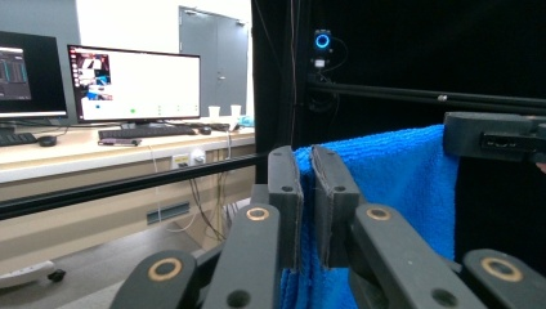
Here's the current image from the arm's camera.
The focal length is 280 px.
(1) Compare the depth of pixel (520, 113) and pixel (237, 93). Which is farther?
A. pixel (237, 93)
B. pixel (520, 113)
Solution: A.
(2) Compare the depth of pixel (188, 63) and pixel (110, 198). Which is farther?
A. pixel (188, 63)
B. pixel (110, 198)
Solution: A.
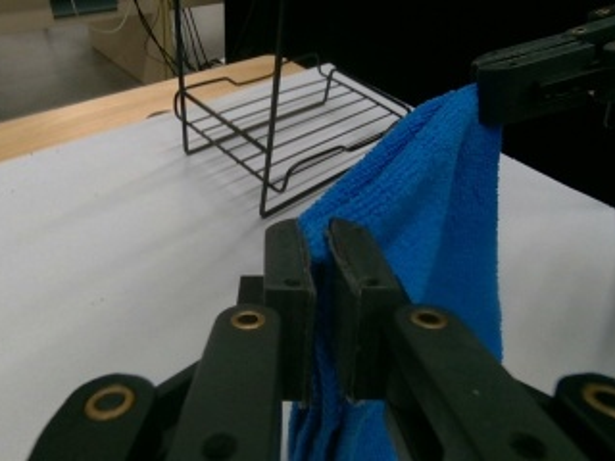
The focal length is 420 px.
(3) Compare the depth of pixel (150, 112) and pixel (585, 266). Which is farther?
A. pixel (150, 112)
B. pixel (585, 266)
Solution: A.
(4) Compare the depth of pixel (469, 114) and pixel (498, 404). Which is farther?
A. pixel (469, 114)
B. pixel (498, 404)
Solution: A.
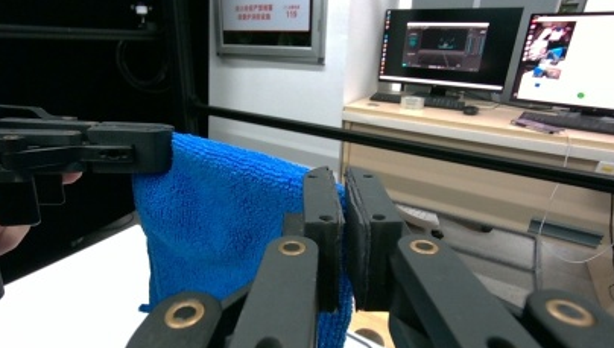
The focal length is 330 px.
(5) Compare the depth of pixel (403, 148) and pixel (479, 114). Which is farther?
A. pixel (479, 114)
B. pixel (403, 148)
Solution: A.
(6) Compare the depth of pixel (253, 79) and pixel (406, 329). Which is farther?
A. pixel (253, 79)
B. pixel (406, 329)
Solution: A.
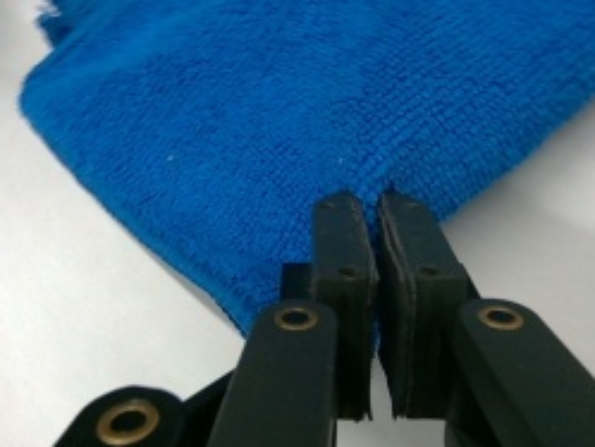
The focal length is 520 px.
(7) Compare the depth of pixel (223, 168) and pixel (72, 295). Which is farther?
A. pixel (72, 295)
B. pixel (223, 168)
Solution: A.
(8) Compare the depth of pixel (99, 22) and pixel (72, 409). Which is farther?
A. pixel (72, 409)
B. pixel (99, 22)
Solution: B.
